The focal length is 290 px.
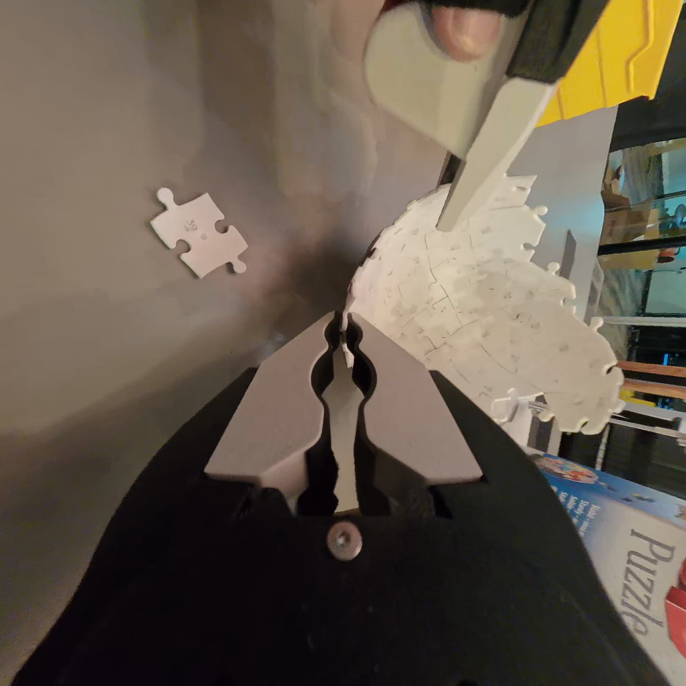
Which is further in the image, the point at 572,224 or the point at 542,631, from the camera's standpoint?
the point at 572,224

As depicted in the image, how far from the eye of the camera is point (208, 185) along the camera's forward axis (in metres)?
0.126

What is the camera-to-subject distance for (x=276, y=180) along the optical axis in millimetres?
144

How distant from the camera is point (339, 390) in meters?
0.184

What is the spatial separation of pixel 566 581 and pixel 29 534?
0.522 ft

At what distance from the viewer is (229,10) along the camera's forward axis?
12.3cm

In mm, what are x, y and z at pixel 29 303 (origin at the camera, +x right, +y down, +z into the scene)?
(-104, -13, 96)

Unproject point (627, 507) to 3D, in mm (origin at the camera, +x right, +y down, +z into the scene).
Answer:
(160, 93, 162)

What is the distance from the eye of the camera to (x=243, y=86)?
130 millimetres

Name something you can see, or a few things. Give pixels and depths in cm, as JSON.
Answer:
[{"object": "grey table", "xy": [93, 334], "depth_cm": 10.6}, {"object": "half-built ball", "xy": [464, 304], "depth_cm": 19.0}]

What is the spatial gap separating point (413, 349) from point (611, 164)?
450.2 centimetres

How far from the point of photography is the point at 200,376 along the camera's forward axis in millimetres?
131

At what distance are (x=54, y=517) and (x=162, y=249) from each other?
0.350 feet

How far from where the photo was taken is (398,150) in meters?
0.196

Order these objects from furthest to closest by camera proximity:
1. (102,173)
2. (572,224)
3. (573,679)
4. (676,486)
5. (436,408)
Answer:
(676,486) > (572,224) > (102,173) > (436,408) > (573,679)

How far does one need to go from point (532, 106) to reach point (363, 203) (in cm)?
10.7

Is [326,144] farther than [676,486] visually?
No

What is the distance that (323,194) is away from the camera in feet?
0.532
